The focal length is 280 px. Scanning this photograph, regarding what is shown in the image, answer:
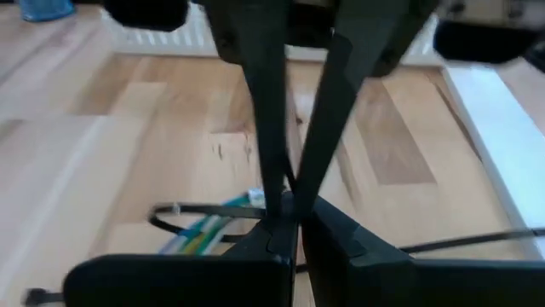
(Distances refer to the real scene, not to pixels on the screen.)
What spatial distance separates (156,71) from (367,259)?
0.30m

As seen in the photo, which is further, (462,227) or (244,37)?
(462,227)

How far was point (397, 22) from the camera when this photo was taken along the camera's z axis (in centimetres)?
8.2

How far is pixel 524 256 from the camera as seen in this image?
0.525ft

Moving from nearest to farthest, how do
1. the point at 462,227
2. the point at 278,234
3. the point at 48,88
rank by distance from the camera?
the point at 278,234 → the point at 462,227 → the point at 48,88

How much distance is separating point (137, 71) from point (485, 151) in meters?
0.33

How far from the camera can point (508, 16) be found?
10.3 cm

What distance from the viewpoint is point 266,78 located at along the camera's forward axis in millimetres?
83

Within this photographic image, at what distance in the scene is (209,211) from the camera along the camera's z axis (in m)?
0.17

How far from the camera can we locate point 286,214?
0.08m

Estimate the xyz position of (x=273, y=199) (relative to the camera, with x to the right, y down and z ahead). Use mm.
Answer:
(0, 13, 81)

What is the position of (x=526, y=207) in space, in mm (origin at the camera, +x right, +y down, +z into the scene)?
(161, 33, 174)

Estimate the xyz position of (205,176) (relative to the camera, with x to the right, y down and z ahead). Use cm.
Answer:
(-5.0, 1.4, 20.0)

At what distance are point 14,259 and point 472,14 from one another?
256mm

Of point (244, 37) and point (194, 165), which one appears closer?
point (244, 37)

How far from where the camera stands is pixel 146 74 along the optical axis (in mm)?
291

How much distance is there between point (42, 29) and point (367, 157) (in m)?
0.45

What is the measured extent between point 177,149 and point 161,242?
0.08 m

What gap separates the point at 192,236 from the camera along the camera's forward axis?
16.6cm

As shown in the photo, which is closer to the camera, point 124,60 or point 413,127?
point 413,127

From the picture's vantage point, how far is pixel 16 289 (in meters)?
0.14

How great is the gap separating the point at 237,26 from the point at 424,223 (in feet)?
0.53

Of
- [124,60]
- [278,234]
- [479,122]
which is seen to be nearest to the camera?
[278,234]
